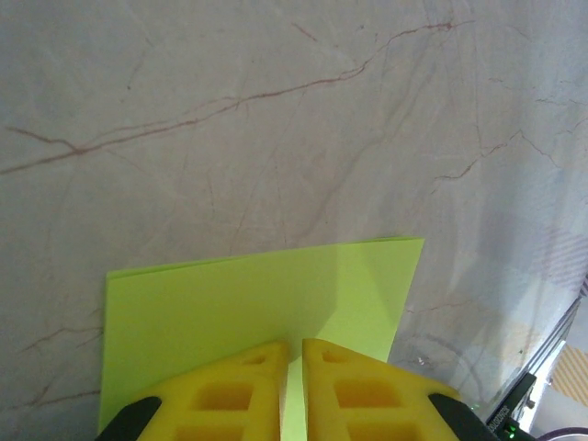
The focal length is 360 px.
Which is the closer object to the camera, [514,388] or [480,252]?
[480,252]

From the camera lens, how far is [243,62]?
0.061 metres

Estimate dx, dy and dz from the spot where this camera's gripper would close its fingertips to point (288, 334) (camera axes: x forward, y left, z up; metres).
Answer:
(-0.002, 0.001, 0.007)

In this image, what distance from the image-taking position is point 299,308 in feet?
0.298

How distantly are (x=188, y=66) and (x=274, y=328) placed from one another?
0.060 m

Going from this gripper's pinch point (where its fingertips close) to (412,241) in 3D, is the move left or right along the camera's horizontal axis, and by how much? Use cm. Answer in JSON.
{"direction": "right", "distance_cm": 4.0}

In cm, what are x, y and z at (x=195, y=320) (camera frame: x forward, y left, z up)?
(7.0, 1.8, -1.9)

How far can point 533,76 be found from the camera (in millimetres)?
146

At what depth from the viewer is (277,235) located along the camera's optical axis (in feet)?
0.258

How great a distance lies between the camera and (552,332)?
1.435ft

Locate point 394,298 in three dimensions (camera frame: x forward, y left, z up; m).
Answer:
(0.124, -0.036, -0.026)

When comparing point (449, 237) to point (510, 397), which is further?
point (510, 397)

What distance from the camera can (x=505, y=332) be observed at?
0.864 feet

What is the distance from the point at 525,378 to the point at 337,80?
0.448 metres

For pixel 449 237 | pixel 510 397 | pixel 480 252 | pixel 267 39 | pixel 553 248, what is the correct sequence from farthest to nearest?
1. pixel 510 397
2. pixel 553 248
3. pixel 480 252
4. pixel 449 237
5. pixel 267 39

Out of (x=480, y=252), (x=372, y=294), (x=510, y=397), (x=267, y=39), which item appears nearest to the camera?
(x=267, y=39)

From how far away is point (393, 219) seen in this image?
10.8 centimetres

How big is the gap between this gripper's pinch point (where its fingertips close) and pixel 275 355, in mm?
15

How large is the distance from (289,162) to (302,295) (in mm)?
34

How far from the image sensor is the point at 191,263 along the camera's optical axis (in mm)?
66

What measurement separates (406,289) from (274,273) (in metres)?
0.066

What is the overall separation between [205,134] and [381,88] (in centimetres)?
4.8

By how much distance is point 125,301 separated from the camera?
0.059 meters

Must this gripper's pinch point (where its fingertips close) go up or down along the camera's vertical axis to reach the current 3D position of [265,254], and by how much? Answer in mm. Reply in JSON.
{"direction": "up", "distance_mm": 28}

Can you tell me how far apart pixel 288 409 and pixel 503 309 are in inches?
7.61

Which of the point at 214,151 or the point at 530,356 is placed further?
the point at 530,356

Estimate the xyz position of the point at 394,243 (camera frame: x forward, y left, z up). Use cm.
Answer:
(11.1, -3.2, -0.7)
